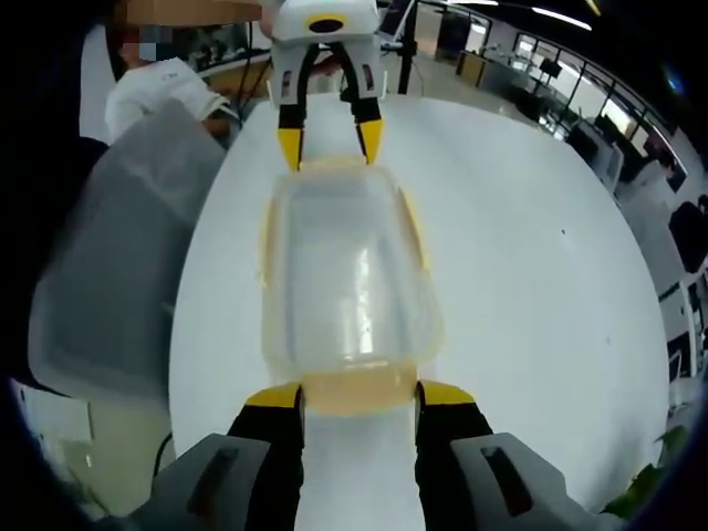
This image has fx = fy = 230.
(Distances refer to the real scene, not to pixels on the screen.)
distance from the spot at x=416, y=339 to the spot at x=320, y=434?
approx 11.8 cm
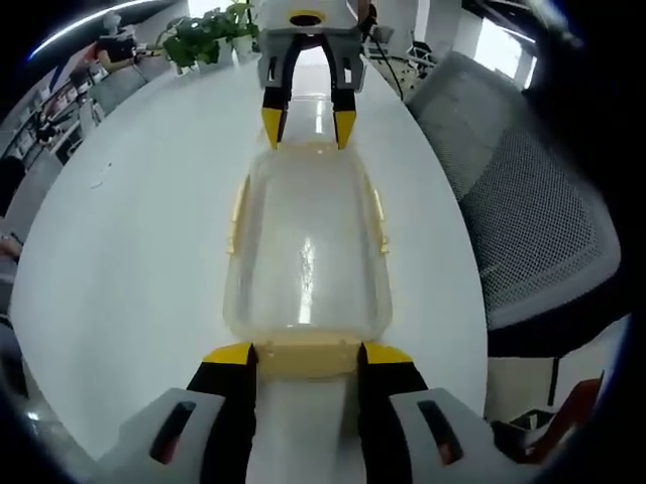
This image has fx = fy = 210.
distance from the spot at x=174, y=305 to the spot at x=421, y=123?
approx 47.3 cm
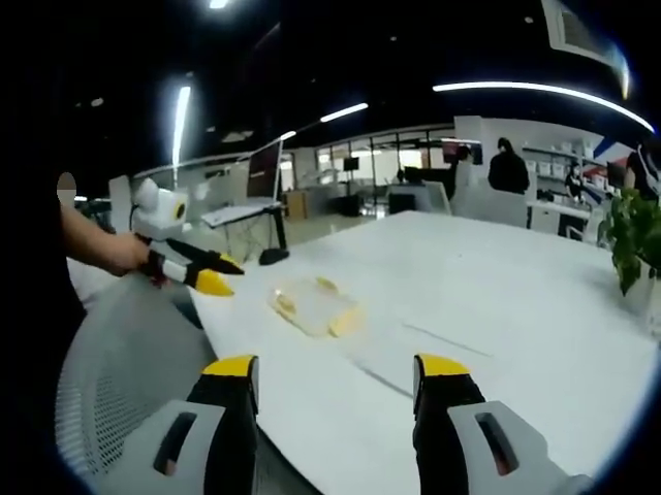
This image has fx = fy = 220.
distance from the spot at x=257, y=267 to the spot at x=376, y=406?
approx 50.5 cm
